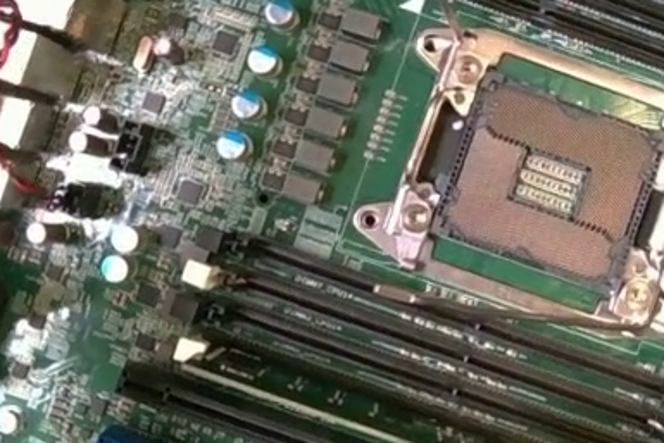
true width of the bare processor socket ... 2.3 in.
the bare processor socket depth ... 8.1 in.
